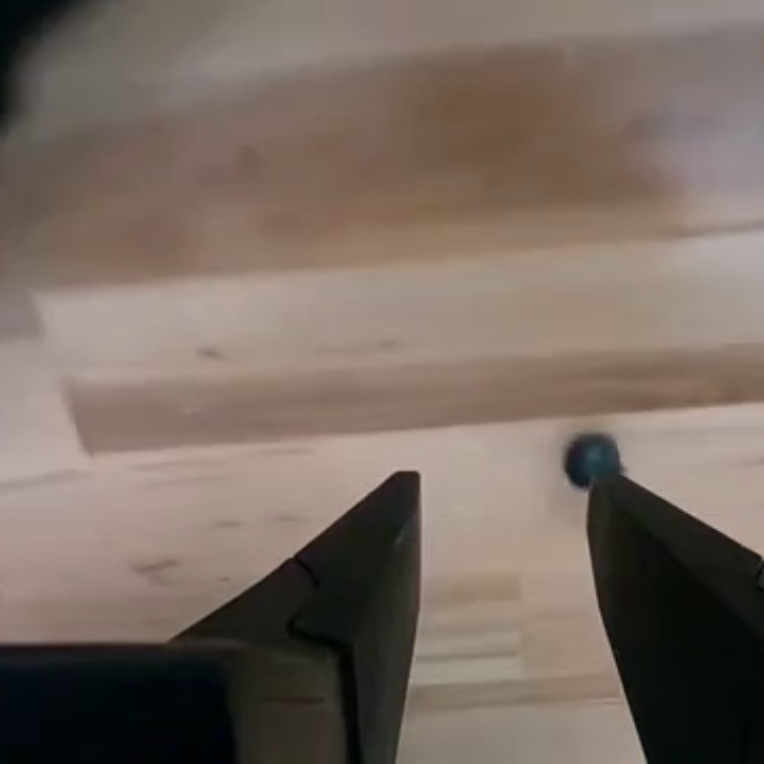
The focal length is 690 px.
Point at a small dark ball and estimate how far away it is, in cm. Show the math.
Pixel: (593, 448)
Edge pixels: (566, 470), (616, 446)
Size in pixels = sqrt((616 - 566)**2 + (470 - 446)**2) = 55 px
Actual size ~ 1.4 cm
Distance = focal length * actual size / size in pixels = 690 * 1.4 / 55 = 17.6 cm
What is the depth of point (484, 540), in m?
0.192
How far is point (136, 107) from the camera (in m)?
0.149
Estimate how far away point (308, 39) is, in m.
0.144
